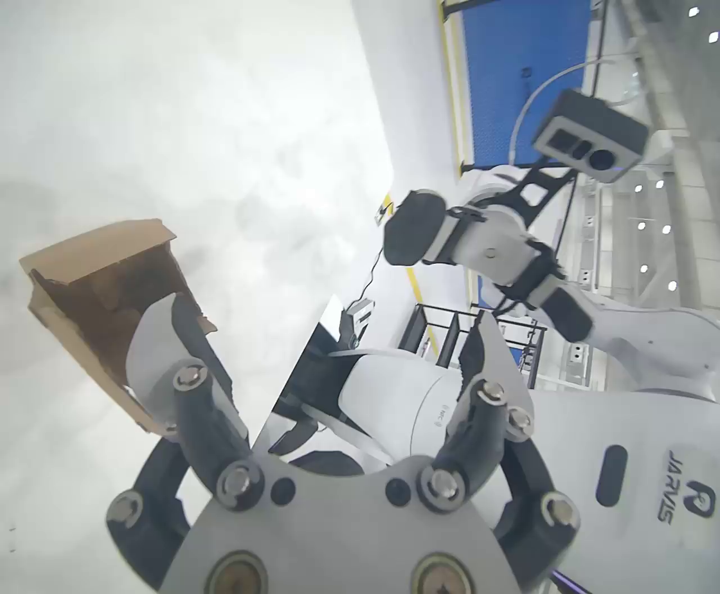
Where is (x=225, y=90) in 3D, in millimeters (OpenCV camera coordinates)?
(-129, -231, 282)

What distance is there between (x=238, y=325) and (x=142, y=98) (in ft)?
0.838

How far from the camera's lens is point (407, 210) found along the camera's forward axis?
18.7 cm

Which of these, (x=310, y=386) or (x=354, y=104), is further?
(x=310, y=386)

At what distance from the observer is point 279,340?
433 mm

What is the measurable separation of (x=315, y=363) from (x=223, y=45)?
2.624ft

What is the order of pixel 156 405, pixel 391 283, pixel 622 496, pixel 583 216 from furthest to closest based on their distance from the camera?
pixel 583 216
pixel 391 283
pixel 622 496
pixel 156 405

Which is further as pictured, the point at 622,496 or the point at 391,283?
the point at 391,283

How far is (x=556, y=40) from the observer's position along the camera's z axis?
1835 mm

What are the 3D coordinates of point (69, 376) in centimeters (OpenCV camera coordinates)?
(-23.7, 6.4, 21.6)

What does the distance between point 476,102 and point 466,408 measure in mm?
3353

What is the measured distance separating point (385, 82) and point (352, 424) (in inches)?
75.22

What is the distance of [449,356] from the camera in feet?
8.161

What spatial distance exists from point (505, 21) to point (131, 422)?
126.45 inches

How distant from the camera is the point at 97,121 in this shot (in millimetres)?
199

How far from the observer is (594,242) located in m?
4.022

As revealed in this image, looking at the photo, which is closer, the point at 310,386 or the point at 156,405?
the point at 156,405

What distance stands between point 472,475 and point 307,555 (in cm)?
4.1

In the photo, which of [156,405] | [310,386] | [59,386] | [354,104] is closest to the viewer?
[156,405]

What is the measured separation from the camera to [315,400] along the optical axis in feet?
2.738

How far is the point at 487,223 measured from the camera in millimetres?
205

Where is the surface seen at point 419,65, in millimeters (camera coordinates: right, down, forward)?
(559, -1743, 1891)

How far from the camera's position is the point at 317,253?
1.532ft
